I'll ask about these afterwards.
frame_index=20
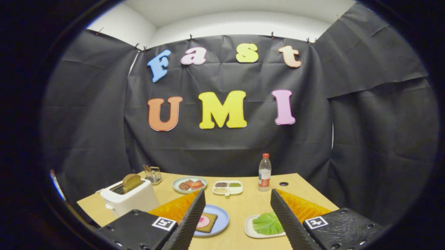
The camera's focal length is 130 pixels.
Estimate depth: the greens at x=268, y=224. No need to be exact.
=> Around 30 cm.
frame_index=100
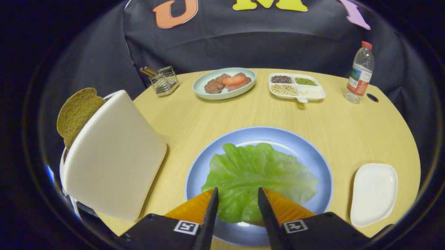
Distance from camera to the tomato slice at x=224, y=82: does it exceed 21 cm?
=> Yes.
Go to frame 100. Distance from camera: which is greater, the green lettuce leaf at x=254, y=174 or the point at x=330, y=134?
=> The point at x=330, y=134.
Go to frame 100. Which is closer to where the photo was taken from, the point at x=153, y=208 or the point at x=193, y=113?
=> The point at x=153, y=208.
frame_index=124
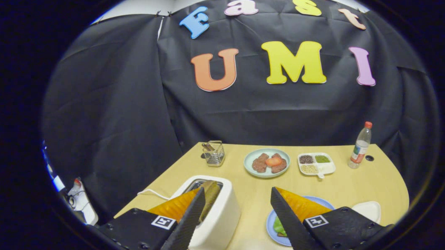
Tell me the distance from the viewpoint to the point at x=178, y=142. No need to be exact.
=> Around 105 cm.
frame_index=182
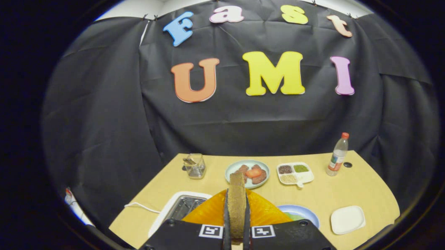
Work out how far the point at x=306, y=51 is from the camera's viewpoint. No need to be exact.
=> Around 58 cm.
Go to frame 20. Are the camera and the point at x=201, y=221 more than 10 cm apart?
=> Yes.
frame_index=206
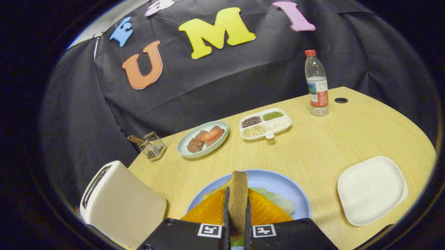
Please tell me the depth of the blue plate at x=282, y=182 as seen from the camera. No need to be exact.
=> Around 19 cm.
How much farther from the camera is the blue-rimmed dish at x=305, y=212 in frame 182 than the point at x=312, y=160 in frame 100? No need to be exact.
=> 12 cm.
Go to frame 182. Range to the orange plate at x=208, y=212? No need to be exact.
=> Around 8 cm.
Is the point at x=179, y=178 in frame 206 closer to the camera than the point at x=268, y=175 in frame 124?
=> Yes.
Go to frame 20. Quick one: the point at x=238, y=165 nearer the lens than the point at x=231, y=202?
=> No.
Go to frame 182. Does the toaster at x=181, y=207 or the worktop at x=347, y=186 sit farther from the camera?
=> The worktop.
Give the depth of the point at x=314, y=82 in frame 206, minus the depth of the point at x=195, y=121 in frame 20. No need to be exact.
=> -72 cm.
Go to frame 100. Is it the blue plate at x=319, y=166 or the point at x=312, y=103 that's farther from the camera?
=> The point at x=312, y=103.
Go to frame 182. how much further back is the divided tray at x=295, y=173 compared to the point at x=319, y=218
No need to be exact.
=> Around 26 cm.
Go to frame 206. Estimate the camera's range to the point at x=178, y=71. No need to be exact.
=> Around 68 cm.
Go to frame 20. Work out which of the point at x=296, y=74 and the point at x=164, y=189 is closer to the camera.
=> The point at x=164, y=189.
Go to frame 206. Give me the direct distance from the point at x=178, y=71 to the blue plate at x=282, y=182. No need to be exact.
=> Around 76 cm.
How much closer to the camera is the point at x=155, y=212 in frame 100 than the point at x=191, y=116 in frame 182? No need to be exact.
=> 71 cm.
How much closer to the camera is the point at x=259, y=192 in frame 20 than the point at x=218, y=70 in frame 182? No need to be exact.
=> 19 cm.
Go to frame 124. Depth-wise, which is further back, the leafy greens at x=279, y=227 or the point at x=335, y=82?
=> The point at x=335, y=82.
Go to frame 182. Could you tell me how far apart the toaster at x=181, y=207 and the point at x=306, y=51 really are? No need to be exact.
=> Around 103 cm.
